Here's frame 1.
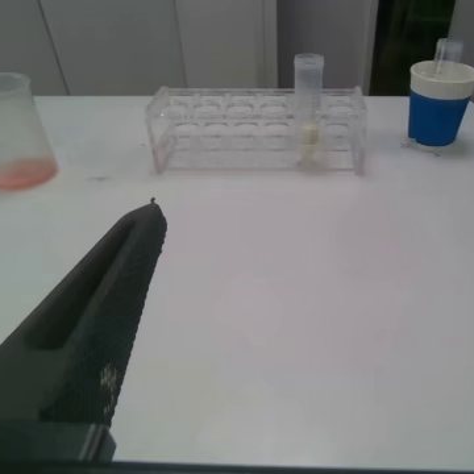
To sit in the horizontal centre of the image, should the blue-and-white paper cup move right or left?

Left.

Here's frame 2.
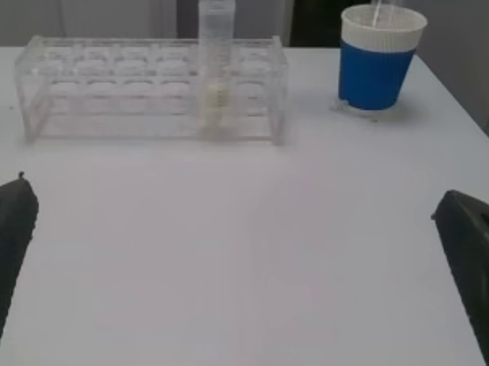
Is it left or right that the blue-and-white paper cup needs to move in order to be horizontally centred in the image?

Left.

